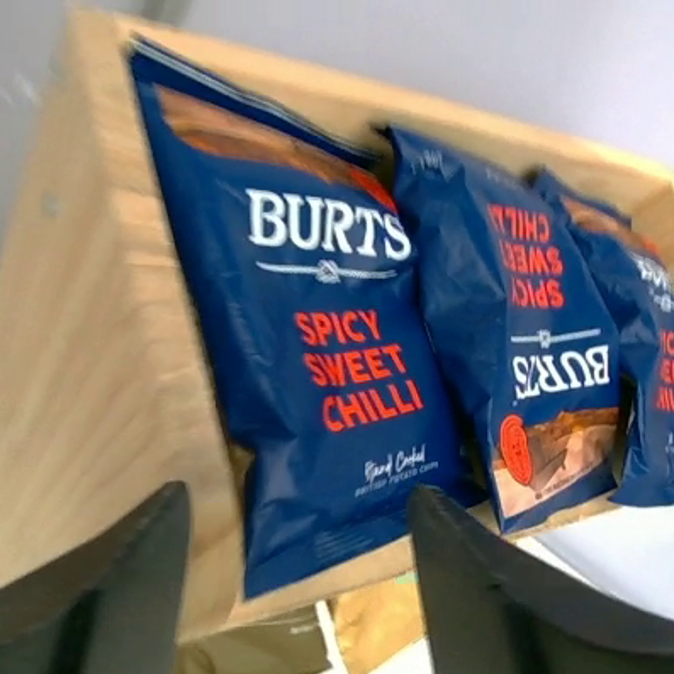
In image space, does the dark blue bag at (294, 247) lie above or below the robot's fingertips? Above
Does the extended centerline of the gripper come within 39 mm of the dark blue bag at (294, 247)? Yes
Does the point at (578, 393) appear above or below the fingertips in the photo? Above
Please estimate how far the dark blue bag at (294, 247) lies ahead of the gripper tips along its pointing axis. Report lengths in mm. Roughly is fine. 116 mm
